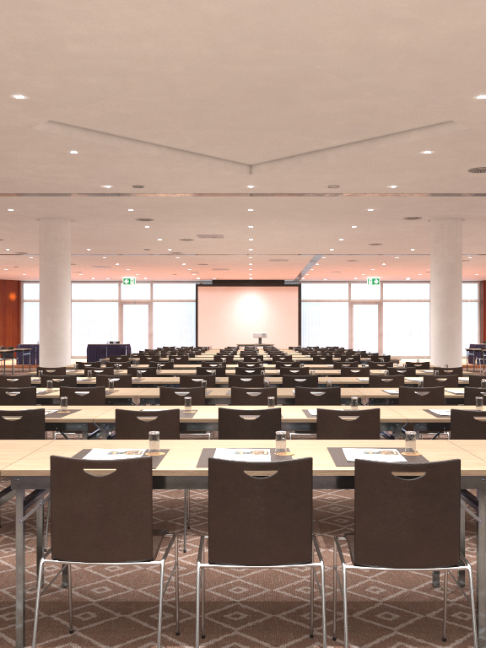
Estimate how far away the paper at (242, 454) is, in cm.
378.4
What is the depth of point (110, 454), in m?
3.779
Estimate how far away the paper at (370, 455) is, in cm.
378.8
